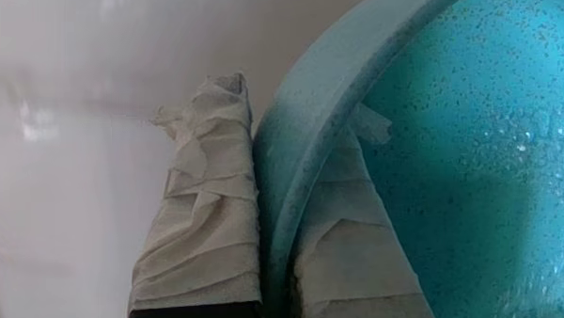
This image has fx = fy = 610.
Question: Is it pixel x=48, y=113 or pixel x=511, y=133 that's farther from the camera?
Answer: Pixel x=48, y=113

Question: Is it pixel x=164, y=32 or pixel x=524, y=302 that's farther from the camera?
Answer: Pixel x=164, y=32

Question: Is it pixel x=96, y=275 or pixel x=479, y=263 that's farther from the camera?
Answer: Pixel x=96, y=275

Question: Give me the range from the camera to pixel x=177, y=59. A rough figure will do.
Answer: 37 centimetres

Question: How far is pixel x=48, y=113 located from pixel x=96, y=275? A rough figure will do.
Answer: 13 centimetres

